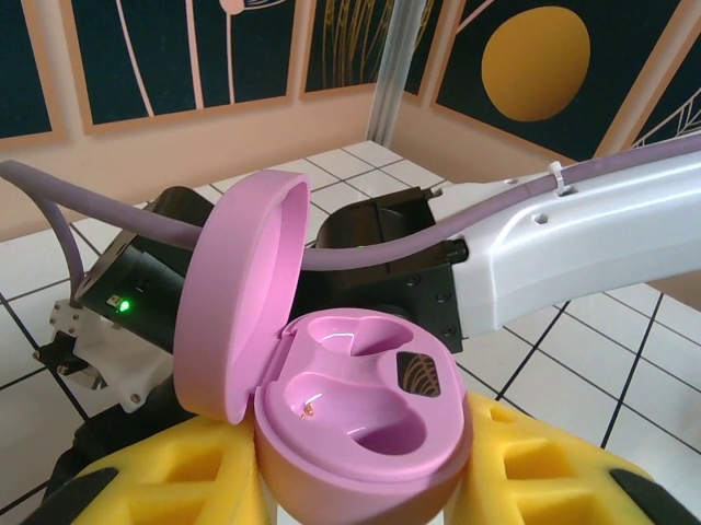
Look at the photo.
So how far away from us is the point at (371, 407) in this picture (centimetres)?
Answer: From where the picture was taken, the point at (371, 407) is about 7.9 cm away.
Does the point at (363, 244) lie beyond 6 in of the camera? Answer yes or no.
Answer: Yes
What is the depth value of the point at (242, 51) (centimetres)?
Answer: The point at (242, 51) sits 60.5 cm from the camera.
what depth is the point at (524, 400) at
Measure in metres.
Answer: Seen from the camera, the point at (524, 400) lies at a depth of 0.443 m.
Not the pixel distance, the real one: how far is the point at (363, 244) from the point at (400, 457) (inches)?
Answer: A string stretched from the point at (363, 244) to the point at (400, 457) would measure 5.6 in.
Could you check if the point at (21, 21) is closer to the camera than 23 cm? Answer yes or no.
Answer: No
